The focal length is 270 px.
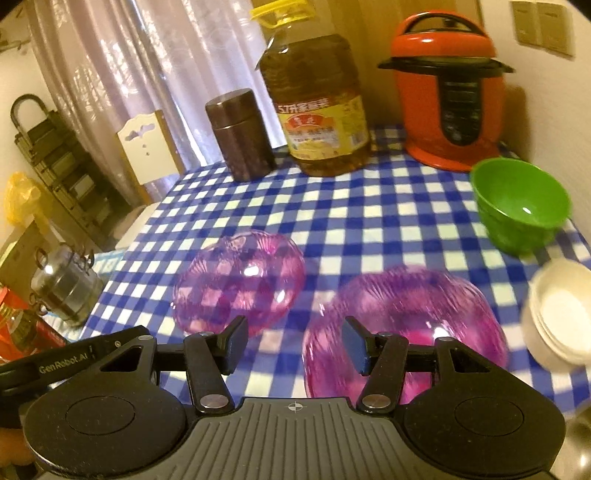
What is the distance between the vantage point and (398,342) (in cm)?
8.7

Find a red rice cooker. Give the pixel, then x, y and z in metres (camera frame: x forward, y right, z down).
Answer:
[451, 92], at (0.318, 0.240, -0.249)

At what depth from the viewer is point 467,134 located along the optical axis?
35.6cm

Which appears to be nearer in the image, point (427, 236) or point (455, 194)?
point (427, 236)

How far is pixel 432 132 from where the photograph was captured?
39.6 centimetres

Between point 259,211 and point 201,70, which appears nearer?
point 259,211

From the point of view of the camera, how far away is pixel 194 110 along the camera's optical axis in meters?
1.419

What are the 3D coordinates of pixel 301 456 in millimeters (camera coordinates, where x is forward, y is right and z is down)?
(42, 1, 37)

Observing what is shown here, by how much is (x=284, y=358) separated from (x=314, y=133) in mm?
367

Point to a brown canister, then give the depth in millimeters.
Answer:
(240, 137), 536 millimeters

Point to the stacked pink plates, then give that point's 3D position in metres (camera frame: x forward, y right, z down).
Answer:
(406, 325), at (0.256, 0.113, 0.070)

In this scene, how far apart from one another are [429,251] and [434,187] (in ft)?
0.498

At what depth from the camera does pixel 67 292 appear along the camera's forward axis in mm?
760

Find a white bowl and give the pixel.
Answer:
(562, 314)

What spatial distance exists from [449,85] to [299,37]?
256mm

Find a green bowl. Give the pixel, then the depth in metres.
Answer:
(521, 207), 0.299 metres

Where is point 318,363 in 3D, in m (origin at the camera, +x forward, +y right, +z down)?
(0.228, 0.021, 0.094)

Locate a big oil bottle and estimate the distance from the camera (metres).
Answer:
(318, 100), 0.403 metres

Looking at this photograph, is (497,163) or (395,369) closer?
(395,369)

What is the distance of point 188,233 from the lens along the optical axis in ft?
1.698

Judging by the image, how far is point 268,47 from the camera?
0.378 meters

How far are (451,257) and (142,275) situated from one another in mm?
508

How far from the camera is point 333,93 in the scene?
0.400 metres
